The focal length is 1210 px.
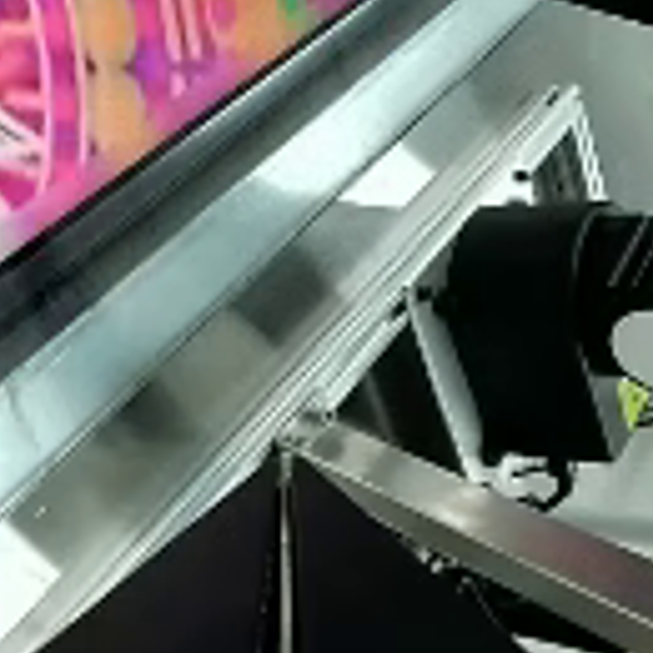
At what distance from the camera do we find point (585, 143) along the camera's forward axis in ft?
2.60

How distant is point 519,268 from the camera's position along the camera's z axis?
2.019ft

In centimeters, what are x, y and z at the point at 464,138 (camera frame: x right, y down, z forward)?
(8.1, -11.0, 71.0)

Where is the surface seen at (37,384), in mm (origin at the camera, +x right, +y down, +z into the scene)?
(-106, 21, 441)

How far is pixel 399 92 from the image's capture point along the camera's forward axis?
2.078ft

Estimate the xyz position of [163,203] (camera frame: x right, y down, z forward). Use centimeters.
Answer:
(-7.1, -5.3, 52.1)

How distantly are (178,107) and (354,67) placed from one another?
12.1 centimetres

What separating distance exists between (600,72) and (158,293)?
479mm

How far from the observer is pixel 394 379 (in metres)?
0.62

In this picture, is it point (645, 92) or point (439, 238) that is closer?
point (439, 238)

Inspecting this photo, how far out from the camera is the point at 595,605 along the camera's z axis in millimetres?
403

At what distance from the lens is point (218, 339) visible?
528 mm

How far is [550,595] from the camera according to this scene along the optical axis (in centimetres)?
41.9

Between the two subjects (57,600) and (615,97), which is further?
(615,97)

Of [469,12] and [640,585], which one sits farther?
[469,12]

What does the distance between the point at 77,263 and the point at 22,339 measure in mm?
47

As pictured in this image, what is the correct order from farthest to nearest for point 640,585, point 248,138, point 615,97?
point 615,97 → point 248,138 → point 640,585

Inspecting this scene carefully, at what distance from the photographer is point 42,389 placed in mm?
443

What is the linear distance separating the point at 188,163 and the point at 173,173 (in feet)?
0.04

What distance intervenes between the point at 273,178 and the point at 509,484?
257mm

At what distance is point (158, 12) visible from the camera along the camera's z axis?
520 mm

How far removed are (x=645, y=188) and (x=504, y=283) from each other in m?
0.35

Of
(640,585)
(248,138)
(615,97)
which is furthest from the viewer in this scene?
(615,97)
